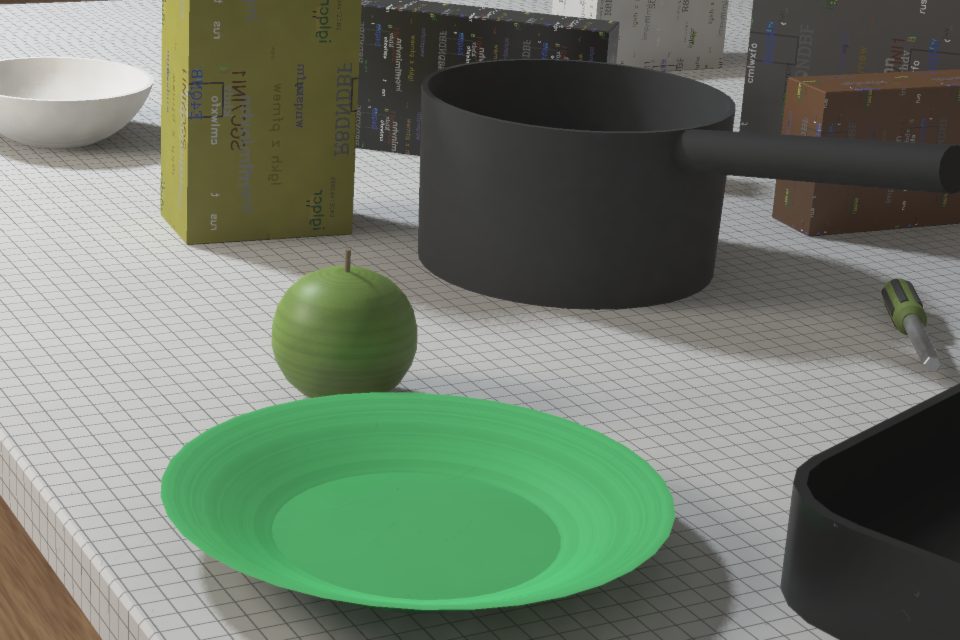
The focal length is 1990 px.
From the bowl at (68, 84), how far is pixel (265, 459)?
Answer:
Approx. 60.5cm.
How far is the plate at (417, 501) from me, looking through this camera?
Answer:
Approx. 78.7cm.
is the pot at (606, 186) nearer to camera compared to pixel (822, 204)
Answer:
Yes.
Depth reading at the screwdriver at (910, 320)?
Answer:
Approx. 100.6cm.
